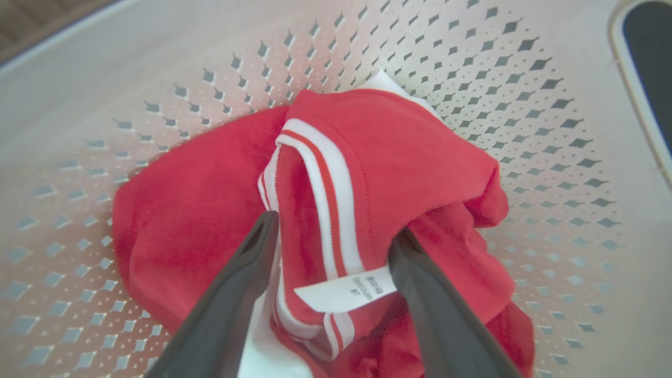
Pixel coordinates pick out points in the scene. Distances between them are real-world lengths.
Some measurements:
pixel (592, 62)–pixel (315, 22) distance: 12.4 cm
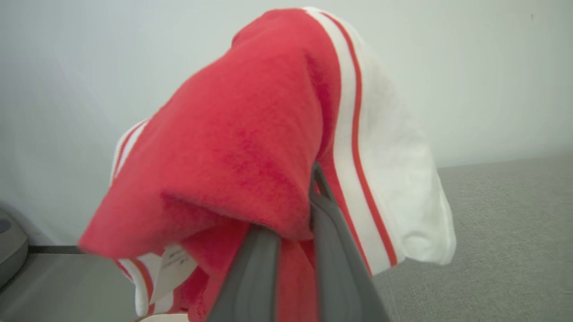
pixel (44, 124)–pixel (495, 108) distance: 108.3 cm
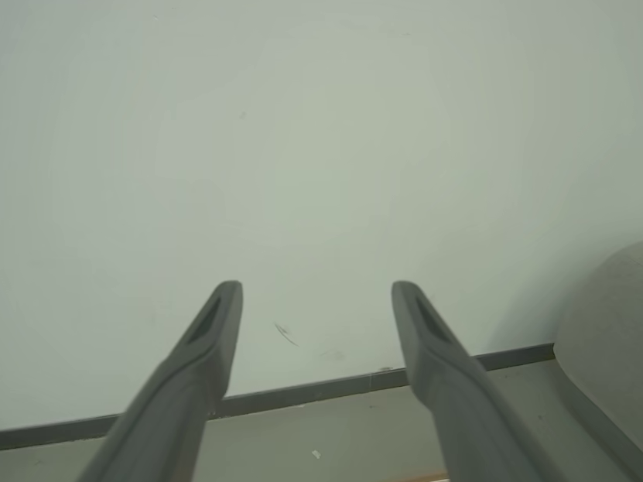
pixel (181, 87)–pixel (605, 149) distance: 61.4 cm
